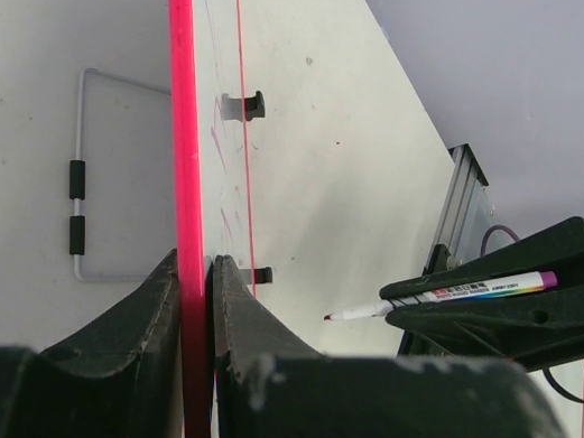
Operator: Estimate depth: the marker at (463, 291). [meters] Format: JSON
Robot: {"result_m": 0.307}
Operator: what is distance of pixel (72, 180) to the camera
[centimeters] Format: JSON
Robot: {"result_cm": 30.8}
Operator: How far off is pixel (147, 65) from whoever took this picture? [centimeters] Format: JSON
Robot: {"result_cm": 36.8}
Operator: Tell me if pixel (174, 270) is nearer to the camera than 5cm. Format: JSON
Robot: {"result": false}
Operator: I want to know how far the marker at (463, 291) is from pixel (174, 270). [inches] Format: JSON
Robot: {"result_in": 9.1}
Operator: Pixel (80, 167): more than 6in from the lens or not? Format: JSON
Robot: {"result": true}
